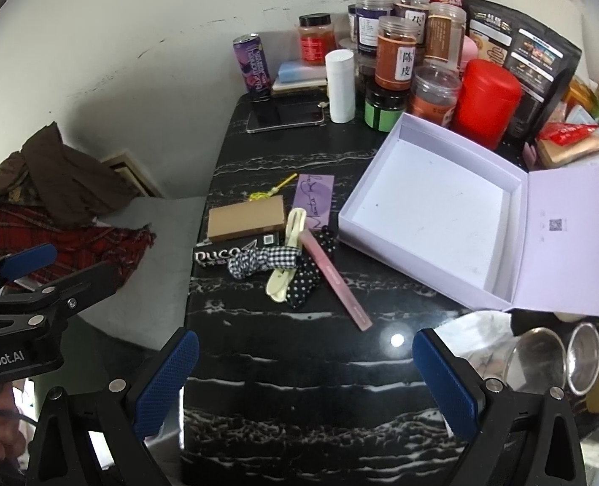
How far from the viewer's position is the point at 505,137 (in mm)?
354

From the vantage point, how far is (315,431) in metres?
0.228

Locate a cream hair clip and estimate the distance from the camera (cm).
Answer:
(279, 284), 28.1 cm

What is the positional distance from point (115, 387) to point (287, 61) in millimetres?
596

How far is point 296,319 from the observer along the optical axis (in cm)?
29.0

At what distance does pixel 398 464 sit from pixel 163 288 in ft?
2.230

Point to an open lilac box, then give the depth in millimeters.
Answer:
(433,214), 317 millimeters

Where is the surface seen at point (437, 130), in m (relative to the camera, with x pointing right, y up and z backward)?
(0.207, 0.173, -0.326)

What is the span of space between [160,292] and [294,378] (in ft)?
1.773

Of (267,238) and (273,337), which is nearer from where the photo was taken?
(273,337)

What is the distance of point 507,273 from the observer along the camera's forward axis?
23.7 centimetres

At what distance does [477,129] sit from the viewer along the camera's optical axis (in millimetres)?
321

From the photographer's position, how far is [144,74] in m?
0.448

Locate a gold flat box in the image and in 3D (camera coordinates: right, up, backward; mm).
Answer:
(246, 221), at (-65, 26, -313)

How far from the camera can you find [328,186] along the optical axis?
34.5cm

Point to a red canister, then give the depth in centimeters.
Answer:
(486, 100), 27.0 centimeters

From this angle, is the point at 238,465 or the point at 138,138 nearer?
the point at 238,465

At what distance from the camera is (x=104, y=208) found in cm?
64.8

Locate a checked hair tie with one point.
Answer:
(260, 260)

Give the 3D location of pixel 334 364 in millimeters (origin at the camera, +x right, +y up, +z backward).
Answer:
(38, -133, -260)

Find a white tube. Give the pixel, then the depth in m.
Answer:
(339, 85), 0.352 m

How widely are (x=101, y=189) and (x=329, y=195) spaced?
2.401ft
